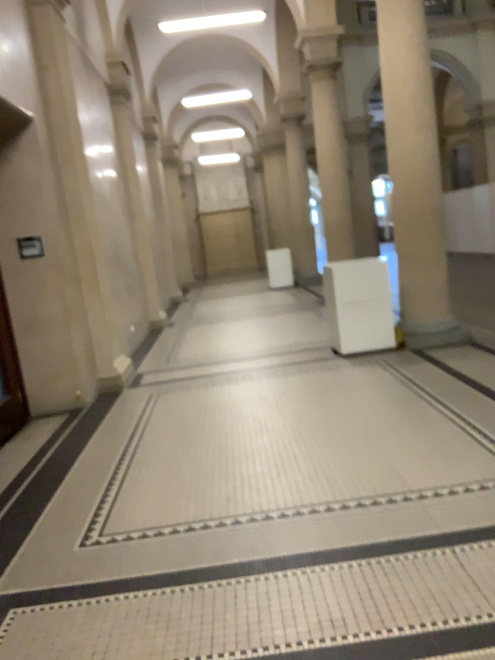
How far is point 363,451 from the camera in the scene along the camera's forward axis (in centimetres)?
350

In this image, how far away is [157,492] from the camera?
332 centimetres

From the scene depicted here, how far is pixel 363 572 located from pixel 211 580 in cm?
64

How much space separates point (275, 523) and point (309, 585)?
528 millimetres

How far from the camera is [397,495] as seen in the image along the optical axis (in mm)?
2877

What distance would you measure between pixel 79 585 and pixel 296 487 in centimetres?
124

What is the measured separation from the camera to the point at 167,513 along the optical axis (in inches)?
120

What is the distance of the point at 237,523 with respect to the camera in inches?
111

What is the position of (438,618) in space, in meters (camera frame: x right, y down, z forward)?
(0.67, 1.03, 1.99)

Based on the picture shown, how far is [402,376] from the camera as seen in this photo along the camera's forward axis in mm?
4996

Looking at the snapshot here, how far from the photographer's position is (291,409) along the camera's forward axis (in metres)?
4.49

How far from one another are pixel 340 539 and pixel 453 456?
1055 mm

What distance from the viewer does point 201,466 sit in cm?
362

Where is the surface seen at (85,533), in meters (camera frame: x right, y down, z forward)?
(-0.86, 1.08, 2.93)

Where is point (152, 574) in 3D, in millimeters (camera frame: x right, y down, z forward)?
(-428, 1096, 2482)

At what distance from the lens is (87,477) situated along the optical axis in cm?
368
